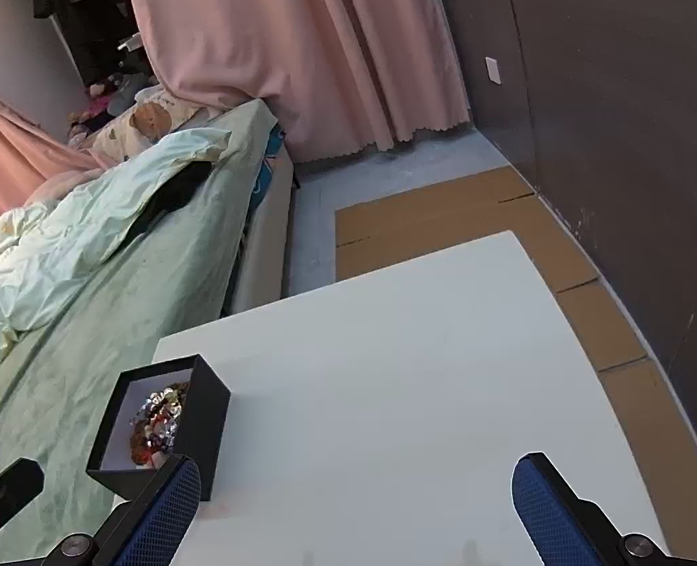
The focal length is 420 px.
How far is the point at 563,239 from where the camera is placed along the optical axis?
3.378ft

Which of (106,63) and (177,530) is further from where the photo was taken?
(106,63)

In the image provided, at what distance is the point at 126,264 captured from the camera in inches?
28.95

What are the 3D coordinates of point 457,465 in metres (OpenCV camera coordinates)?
(0.074, 0.122, 0.254)

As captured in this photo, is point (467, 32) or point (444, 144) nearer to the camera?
point (467, 32)

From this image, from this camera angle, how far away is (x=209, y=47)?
138.3cm

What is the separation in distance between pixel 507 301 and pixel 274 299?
2.408 ft

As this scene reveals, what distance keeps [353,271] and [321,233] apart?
291mm

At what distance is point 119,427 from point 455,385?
30.9 cm

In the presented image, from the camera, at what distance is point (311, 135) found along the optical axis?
5.573 ft

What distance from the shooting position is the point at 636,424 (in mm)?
596

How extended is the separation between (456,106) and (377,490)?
5.582ft

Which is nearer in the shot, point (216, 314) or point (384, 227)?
point (216, 314)

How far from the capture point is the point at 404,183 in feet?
5.058

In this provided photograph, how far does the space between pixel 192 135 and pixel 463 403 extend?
90.4 centimetres

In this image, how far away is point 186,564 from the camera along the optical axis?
250 millimetres

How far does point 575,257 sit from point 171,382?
0.980 metres

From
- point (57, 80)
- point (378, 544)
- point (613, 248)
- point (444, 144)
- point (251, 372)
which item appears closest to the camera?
point (378, 544)

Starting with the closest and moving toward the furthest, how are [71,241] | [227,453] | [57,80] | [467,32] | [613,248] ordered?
[227,453], [613,248], [71,241], [467,32], [57,80]

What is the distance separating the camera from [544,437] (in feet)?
0.800

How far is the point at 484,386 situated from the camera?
0.294 m

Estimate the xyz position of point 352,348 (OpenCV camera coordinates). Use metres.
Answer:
(0.004, 0.059, 0.373)

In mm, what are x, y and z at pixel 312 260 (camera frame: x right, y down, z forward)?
(-116, -75, 1335)
